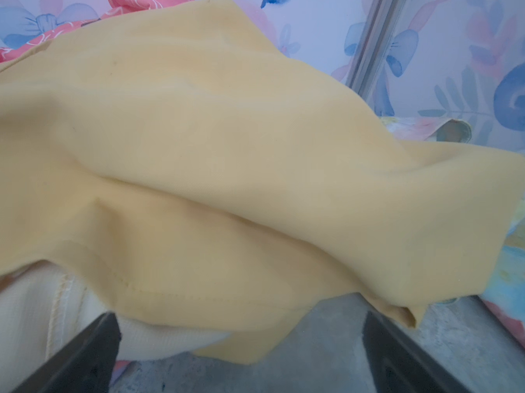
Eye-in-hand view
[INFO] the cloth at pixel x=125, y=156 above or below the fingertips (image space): Above.
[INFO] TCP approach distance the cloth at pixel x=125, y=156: 4.9 centimeters.
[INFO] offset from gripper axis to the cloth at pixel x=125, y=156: 5.1 centimeters left, then 4.2 centimeters up.
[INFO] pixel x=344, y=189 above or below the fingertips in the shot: Above.
